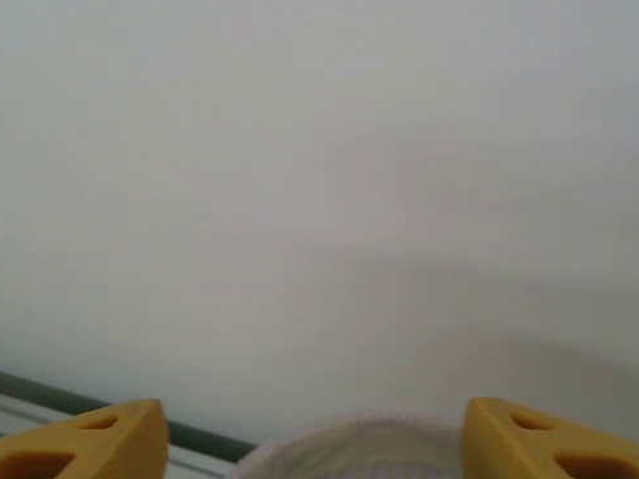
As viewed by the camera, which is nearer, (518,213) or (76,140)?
(518,213)

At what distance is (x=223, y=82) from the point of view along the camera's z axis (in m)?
0.315

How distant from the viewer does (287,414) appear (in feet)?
1.644

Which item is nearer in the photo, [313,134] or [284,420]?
[313,134]

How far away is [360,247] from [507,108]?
0.439ft

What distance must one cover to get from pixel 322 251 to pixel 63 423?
0.961 ft

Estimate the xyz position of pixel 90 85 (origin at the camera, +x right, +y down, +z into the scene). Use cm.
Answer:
(-16.0, -10.8, 34.9)

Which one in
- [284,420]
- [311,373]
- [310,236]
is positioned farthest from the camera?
[284,420]

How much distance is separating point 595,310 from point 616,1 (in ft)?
0.605

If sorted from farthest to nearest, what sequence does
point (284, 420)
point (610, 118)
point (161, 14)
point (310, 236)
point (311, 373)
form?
1. point (284, 420)
2. point (311, 373)
3. point (310, 236)
4. point (161, 14)
5. point (610, 118)

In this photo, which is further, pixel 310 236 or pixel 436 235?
pixel 310 236

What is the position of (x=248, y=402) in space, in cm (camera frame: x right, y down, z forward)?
(-7.2, 16.6, 51.2)

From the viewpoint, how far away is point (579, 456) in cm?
7.1

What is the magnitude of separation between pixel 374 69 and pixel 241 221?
153 millimetres

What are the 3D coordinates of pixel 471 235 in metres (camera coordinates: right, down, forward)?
(0.096, -0.002, 0.322)

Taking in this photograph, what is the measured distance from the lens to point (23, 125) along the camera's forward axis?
0.392 meters

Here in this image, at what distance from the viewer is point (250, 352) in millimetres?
464

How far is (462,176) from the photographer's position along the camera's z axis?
11.85 inches

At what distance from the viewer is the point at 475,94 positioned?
0.272 m

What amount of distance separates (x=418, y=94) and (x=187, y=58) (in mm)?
145

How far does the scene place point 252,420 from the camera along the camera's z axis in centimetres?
52.9

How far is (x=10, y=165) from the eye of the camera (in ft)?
1.390

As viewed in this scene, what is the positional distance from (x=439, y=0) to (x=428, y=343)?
0.790 feet
